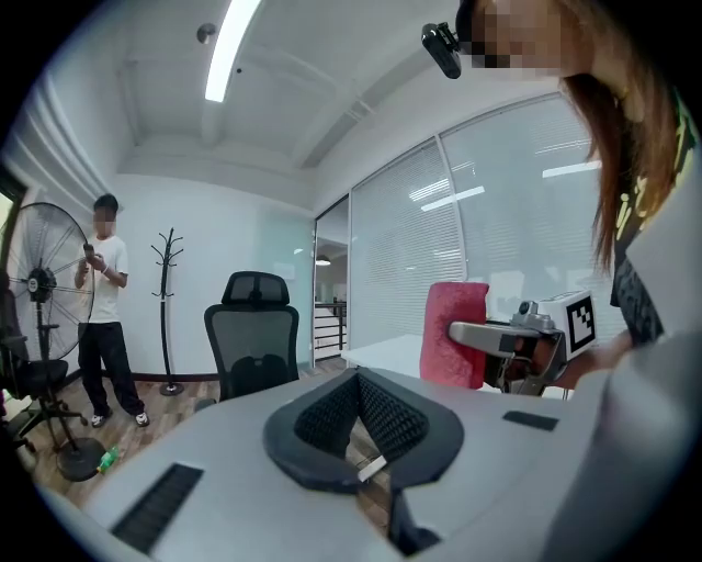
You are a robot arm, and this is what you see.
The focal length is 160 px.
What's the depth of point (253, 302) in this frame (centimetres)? about 83.4cm
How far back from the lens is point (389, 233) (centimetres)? about 139.2cm
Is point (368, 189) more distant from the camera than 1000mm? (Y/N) Y
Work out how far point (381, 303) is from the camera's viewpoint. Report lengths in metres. about 1.414m
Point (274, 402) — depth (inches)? about 2.7in
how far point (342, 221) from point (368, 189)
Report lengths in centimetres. about 69.0cm
